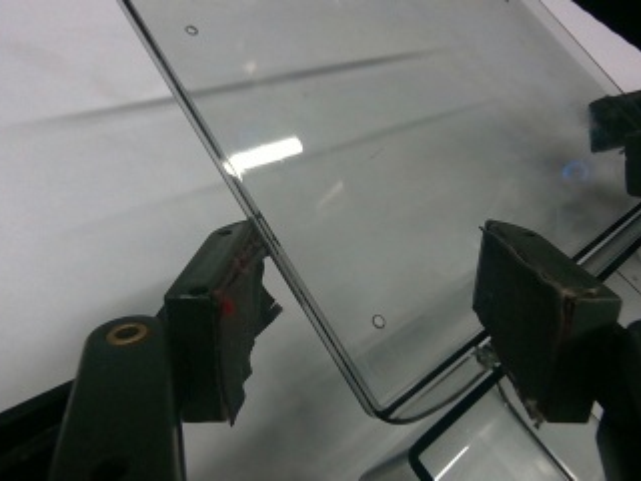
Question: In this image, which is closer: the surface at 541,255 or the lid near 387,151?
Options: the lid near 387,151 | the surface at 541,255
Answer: the surface at 541,255

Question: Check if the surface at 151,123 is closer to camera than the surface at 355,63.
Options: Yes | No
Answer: Yes

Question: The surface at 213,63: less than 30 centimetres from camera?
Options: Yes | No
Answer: Yes

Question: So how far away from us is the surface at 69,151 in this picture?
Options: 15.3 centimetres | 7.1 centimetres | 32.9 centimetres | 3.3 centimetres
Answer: 15.3 centimetres

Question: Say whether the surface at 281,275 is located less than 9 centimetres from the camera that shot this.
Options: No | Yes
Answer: No

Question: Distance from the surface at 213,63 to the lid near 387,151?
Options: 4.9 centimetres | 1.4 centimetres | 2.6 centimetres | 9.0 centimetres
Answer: 9.0 centimetres

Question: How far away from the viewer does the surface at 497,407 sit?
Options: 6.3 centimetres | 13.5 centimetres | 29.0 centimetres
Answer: 13.5 centimetres

